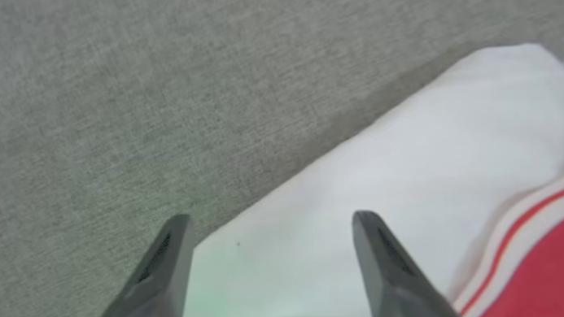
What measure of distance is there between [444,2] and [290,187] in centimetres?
9.7

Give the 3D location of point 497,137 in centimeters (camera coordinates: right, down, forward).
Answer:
(7.7, -0.8, 14.3)

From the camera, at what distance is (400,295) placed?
0.249 feet

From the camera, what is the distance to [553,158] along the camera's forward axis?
0.14m

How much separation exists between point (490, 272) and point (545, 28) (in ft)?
0.33

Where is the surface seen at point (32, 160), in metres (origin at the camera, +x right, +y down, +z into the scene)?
(-0.095, 0.001, 0.150)

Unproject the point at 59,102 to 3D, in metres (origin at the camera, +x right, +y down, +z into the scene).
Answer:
(-0.086, -0.022, 0.152)

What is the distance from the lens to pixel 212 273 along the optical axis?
13.9 cm

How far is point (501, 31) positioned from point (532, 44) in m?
0.01

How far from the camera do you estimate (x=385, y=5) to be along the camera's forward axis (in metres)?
0.16

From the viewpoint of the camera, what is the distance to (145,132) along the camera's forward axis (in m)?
0.15

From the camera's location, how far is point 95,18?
15.5cm

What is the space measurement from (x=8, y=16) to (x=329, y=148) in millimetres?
137

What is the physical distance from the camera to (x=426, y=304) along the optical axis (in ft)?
0.24

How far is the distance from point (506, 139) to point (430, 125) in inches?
1.13

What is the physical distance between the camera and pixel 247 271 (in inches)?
5.46

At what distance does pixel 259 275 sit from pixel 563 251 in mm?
114

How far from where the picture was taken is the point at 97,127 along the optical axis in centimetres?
15.1
